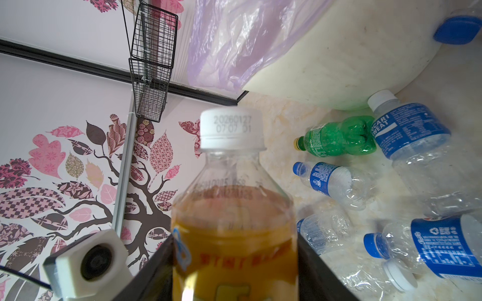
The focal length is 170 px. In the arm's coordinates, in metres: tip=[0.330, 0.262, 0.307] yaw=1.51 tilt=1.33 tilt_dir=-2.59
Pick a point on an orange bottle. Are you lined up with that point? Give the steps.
Orange bottle: pixel (253, 237)
Spot straight below the gripper: (435, 233)
Offset right in the picture ≈ 0.037 m (measured parallel to the ground, though from here the point appears left of the landing spot)
Offset up in the picture ≈ 0.002 m
Picture right, in the arm's axes = (cos(yaw), sin(yaw)) = (cos(1.51), sin(1.51)) = (0.061, 0.998)
Picture up, in the arm's axes = (-sin(yaw), cos(yaw)) = (-0.998, 0.061)
Move = offset right × picture right + offset up × picture up = 0.037 × (0.061, 0.998) + 0.002 × (-0.998, 0.061) = (0.000, 0.037) m
New position = tip + move = (0.330, 0.262) + (0.000, 0.037) = (0.330, 0.299) m
Distance to move = √(0.000² + 0.037²) = 0.037 m
Lined up (within 0.02 m)? 0.037 ≥ 0.02, so no
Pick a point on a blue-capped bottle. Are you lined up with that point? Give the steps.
Blue-capped bottle: pixel (420, 250)
Spot straight below the gripper: (435, 233)
Offset right in the picture ≈ -0.018 m
Offset up in the picture ≈ -0.015 m
Picture right, in the arm's axes = (cos(yaw), sin(yaw)) = (cos(1.51), sin(1.51)) = (0.061, 0.998)
Picture up, in the arm's axes = (-sin(yaw), cos(yaw)) = (-0.998, 0.061)
Move = offset right × picture right + offset up × picture up = -0.018 × (0.061, 0.998) + (-0.015) × (-0.998, 0.061) = (0.014, -0.019) m
New position = tip + move = (0.330, 0.262) + (0.014, -0.019) = (0.344, 0.243) m
Distance to move = √(0.014² + (-0.019)²) = 0.024 m
Lined up (within 0.02 m)? 0.024 ≥ 0.02, so no
